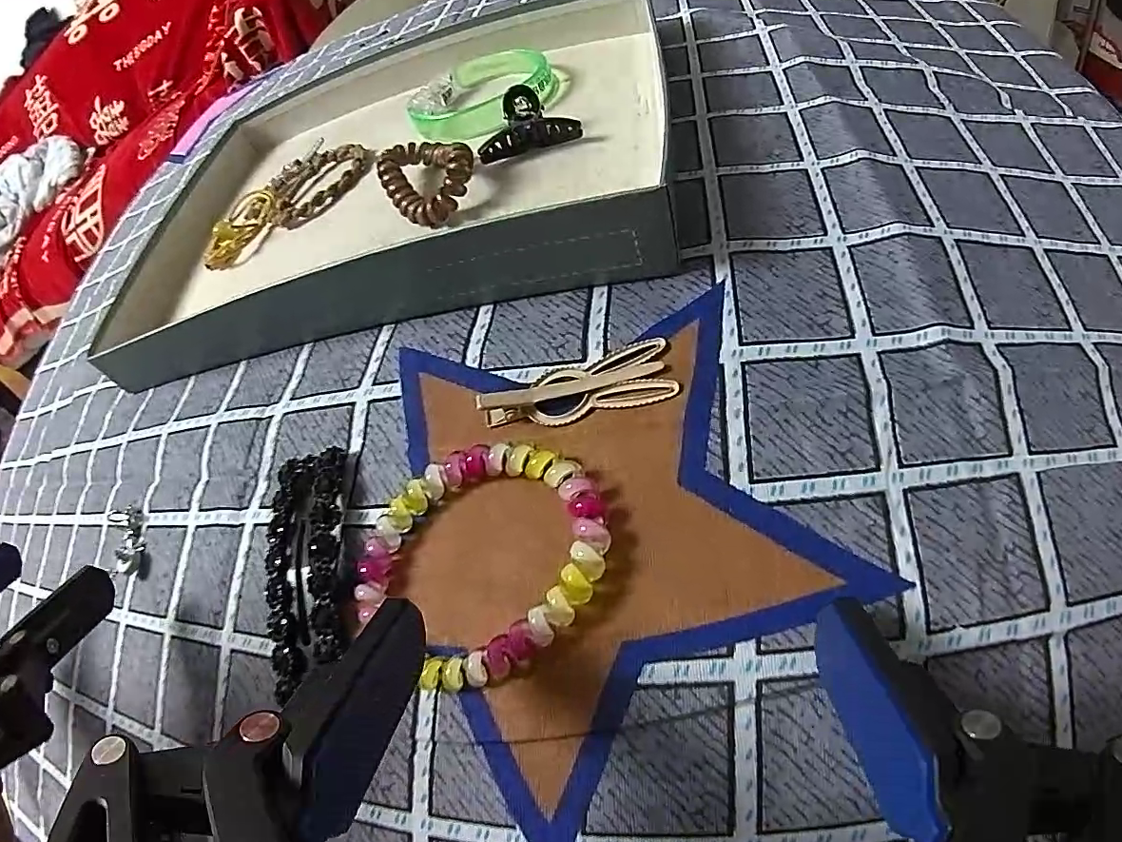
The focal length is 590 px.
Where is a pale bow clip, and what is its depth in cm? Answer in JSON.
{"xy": [620, 381], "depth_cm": 16.4}
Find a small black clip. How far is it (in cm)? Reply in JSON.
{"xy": [530, 131], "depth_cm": 21.3}
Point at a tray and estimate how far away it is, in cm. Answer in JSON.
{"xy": [583, 213], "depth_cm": 15.4}
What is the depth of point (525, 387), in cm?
17.0
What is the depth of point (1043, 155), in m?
0.179
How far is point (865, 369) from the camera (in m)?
0.150
